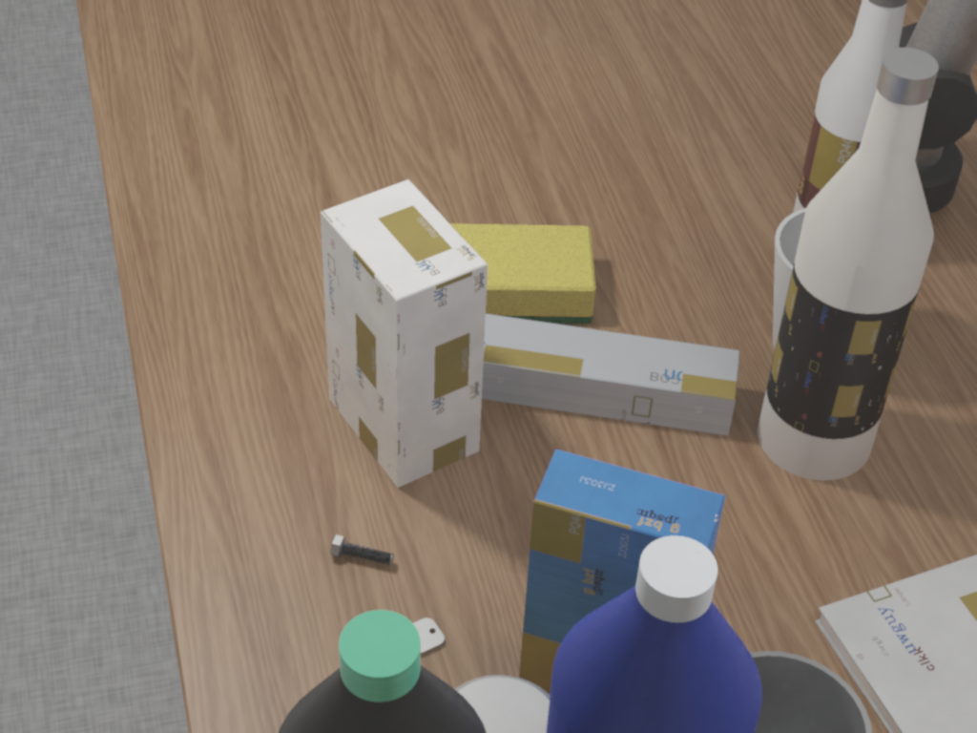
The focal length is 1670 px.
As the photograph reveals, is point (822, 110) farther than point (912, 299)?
Yes

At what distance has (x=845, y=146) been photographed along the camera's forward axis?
3.828 feet

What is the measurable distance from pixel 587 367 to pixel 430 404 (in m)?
0.125

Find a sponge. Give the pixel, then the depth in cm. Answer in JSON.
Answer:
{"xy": [536, 270], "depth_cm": 117.5}

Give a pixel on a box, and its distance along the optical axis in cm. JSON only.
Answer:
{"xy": [404, 329], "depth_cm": 97.8}

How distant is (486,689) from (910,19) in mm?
887

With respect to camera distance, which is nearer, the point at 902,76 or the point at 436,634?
the point at 902,76

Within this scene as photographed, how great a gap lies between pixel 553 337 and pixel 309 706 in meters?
0.512

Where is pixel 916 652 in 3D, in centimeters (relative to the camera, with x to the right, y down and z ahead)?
(25.2, 16.8, 98.2)

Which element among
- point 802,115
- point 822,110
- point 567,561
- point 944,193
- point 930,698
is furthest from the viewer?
point 802,115

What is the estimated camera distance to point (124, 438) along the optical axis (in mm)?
2224

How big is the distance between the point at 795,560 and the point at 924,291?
28.4 centimetres

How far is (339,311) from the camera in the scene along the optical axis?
104.7cm

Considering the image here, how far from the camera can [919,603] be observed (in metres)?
1.007

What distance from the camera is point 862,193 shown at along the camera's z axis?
0.948 meters

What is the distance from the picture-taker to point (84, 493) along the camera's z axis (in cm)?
215.5

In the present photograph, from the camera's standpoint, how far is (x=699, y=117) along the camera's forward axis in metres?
1.366

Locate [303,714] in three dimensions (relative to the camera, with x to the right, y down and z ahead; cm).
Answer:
(-7.2, 13.6, 65.4)

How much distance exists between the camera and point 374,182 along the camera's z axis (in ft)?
4.240
